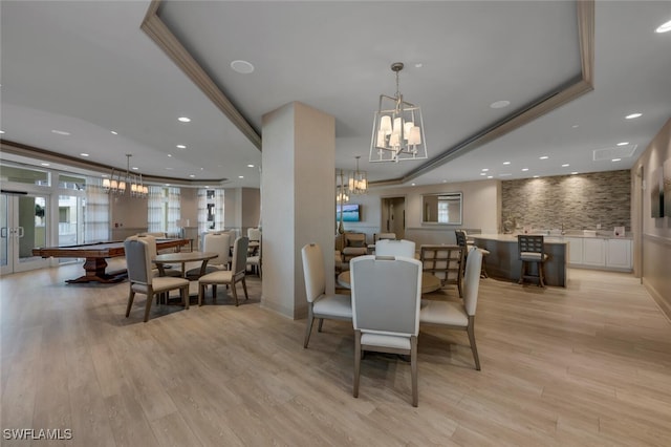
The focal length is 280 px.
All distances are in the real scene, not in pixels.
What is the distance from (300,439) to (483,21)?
9.93ft

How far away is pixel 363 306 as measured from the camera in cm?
194

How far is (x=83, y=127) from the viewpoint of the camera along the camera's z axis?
4434 mm

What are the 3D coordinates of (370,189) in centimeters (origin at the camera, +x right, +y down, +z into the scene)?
(138, -134, 1098)

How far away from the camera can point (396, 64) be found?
2586 mm

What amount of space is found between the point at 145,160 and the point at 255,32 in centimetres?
614

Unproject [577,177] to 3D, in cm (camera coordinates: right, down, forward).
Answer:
(649, -122, 749)

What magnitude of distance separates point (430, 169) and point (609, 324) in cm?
466

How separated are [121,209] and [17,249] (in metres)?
3.00

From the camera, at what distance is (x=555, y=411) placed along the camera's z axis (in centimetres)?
180

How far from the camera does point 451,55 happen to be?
2457 millimetres

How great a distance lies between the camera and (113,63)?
7.90ft

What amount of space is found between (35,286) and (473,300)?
718cm

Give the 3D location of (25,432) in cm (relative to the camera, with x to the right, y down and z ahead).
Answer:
(-179, 121, 162)

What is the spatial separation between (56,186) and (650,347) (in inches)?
449

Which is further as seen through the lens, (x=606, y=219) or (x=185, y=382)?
(x=606, y=219)

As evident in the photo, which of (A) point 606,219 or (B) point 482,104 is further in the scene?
(A) point 606,219

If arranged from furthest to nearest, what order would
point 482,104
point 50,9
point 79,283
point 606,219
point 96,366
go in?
point 606,219, point 79,283, point 482,104, point 96,366, point 50,9

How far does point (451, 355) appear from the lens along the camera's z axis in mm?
2568

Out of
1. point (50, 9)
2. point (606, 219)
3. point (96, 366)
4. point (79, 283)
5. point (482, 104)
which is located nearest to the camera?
point (50, 9)

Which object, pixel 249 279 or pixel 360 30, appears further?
pixel 249 279

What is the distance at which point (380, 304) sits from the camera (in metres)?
1.91

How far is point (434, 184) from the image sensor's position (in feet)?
31.7
